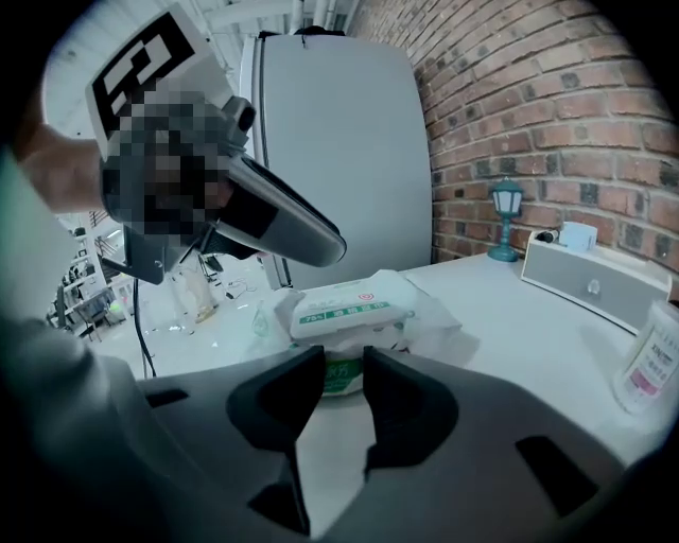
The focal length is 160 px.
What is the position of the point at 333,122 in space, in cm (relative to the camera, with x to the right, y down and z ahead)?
(-2.8, -38.4, 33.4)

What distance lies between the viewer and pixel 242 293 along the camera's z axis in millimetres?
2104

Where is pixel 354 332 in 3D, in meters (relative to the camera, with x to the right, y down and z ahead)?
(0.008, 0.046, 0.113)

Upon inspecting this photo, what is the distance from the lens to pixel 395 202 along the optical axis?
1.456ft

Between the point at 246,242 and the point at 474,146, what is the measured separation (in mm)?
587

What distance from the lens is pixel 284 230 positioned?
0.254ft

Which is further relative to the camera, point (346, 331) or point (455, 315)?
point (455, 315)

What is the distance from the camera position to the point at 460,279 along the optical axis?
241 mm

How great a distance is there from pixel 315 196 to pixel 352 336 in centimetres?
36.7

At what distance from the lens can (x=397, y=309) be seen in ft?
0.42

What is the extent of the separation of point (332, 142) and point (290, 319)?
1.413 ft

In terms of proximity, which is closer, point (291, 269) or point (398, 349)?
point (398, 349)

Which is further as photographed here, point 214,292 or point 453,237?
point 214,292

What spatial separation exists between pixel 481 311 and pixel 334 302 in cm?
17.7

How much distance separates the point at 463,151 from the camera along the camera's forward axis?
0.35 meters

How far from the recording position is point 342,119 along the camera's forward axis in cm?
33.6

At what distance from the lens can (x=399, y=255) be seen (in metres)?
0.50

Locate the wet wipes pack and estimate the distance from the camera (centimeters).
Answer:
[357, 305], 14.2 centimeters
